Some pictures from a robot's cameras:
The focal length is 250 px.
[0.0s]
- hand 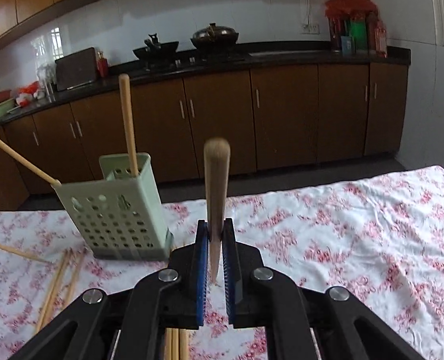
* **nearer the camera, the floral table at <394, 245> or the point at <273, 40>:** The floral table at <394, 245>
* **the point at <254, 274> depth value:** 0.08 m
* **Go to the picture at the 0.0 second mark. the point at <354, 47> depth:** 1.45 m
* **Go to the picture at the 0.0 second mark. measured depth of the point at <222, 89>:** 1.33 m
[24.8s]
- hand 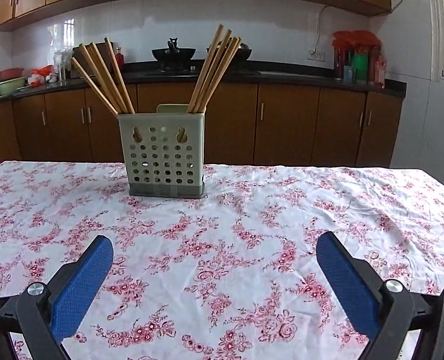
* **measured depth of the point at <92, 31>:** 1.68 m
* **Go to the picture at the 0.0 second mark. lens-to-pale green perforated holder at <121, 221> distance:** 0.30 m
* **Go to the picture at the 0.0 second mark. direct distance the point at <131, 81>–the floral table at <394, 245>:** 1.43 m
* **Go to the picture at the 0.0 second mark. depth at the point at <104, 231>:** 0.31 m
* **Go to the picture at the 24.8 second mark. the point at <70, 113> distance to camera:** 1.45 m
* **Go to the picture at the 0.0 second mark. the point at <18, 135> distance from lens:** 1.40 m
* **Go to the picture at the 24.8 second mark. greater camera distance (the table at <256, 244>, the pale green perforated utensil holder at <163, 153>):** The pale green perforated utensil holder
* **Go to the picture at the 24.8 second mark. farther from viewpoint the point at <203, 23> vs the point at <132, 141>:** The point at <203, 23>
